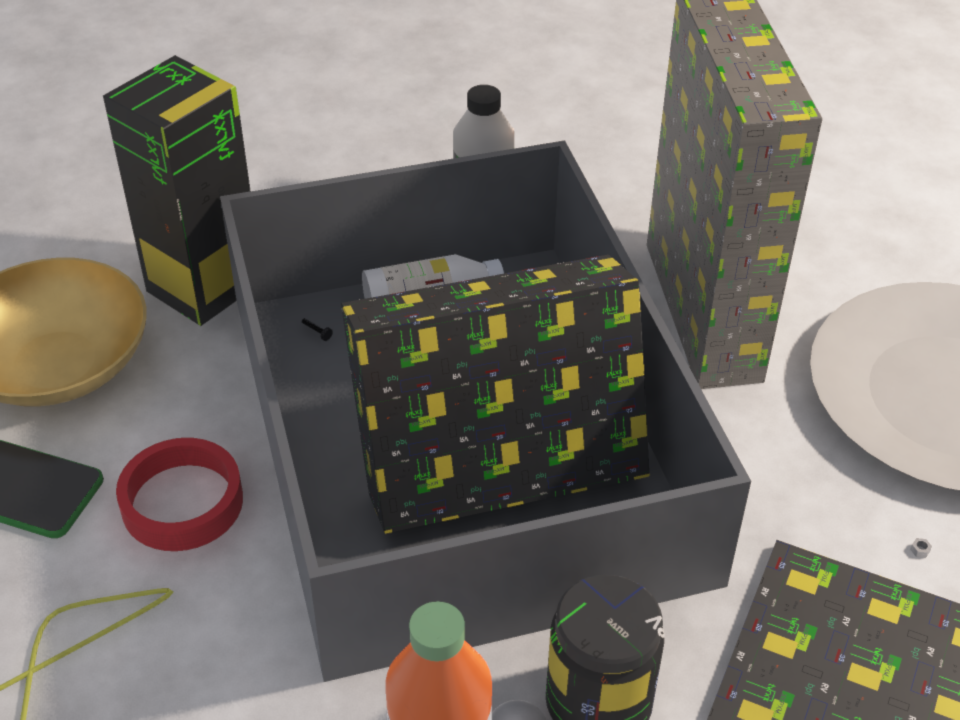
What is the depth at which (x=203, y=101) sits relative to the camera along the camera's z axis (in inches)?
42.18

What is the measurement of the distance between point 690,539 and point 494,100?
0.454 metres

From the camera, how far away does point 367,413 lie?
962mm

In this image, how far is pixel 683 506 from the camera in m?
0.915

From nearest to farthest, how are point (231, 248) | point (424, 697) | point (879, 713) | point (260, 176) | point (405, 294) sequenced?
point (424, 697), point (879, 713), point (405, 294), point (231, 248), point (260, 176)

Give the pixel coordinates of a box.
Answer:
(729, 186)

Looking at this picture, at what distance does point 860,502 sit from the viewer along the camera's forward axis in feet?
3.472

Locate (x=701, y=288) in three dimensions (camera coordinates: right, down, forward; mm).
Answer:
(178, -58, 1101)

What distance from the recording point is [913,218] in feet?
4.284

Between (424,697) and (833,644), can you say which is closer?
(424,697)

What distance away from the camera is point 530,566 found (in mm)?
914

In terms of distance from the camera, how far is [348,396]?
1131 millimetres

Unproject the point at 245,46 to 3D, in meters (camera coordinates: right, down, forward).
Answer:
(-0.259, -0.347, 1.512)

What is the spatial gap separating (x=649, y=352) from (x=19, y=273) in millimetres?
548

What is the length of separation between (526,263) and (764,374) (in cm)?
24.5

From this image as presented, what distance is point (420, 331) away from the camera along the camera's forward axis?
949mm

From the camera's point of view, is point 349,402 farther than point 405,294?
Yes

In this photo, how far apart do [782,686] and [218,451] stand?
454 millimetres
